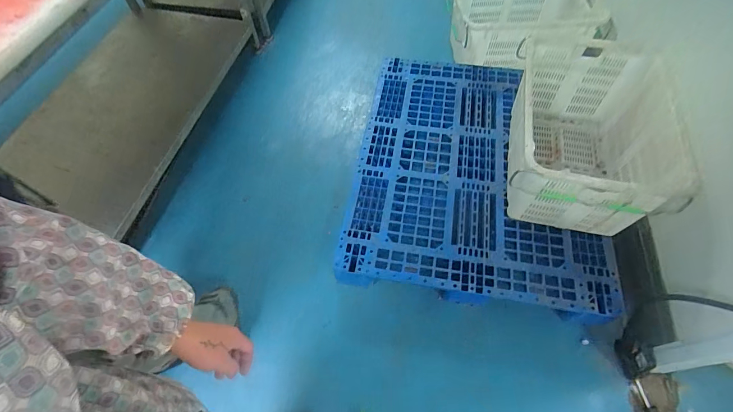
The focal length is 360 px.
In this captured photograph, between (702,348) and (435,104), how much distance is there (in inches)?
48.46

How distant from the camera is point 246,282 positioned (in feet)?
4.977

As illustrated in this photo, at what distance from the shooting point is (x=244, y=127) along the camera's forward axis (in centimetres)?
170.9

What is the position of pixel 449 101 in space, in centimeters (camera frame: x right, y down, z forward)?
(37.9, -47.9, 166.3)

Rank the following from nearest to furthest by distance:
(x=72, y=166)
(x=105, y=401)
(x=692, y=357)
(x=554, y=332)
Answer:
(x=105, y=401)
(x=692, y=357)
(x=554, y=332)
(x=72, y=166)

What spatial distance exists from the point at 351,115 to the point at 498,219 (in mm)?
884

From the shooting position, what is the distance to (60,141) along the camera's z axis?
5.195 ft

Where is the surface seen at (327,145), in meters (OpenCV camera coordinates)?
(-0.188, -0.293, 1.746)

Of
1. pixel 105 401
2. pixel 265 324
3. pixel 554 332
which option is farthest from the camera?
pixel 265 324

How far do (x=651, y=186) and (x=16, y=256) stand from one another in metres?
1.396

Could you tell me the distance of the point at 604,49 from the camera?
137.0 cm

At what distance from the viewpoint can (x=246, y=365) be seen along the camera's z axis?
22.72 inches

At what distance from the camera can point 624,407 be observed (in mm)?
1178

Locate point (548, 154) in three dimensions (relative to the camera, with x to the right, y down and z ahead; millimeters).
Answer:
(752, -213, 1504)

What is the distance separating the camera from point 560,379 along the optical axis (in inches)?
48.32

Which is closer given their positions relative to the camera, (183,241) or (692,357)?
(692,357)

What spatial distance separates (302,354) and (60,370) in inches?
45.77

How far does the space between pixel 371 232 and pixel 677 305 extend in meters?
0.935

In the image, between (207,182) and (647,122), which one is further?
(207,182)

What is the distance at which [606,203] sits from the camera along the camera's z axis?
1.122 m

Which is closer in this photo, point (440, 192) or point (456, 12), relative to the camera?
point (440, 192)

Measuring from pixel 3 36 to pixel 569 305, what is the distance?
1836 mm

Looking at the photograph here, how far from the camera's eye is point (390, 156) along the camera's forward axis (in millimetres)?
1528
